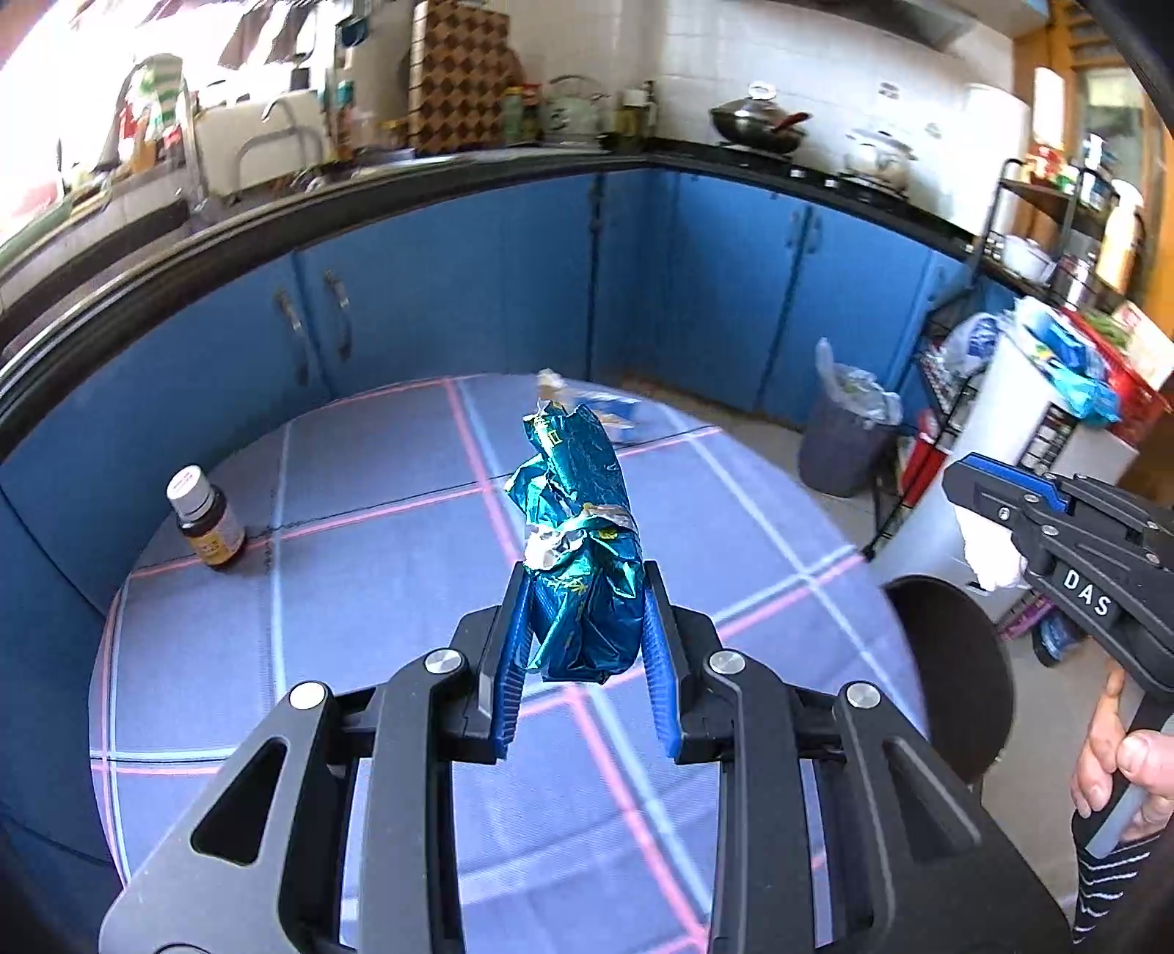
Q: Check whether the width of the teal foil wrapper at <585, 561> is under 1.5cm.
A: no
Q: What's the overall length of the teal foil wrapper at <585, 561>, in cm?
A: 7.5cm
